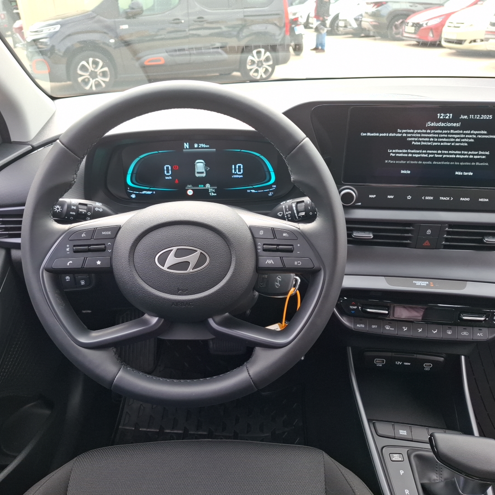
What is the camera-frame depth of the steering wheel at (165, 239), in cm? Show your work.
Edge pixels: (190, 81), (190, 407)
True size across the line of sight ≈ 38.6 cm
Size in the image = 407 − 81 = 326 px
Focal length ≈ 440 px
Distance = focal length × true size / size in the image = 440 × 38.6 / 326 = 52.1 cm
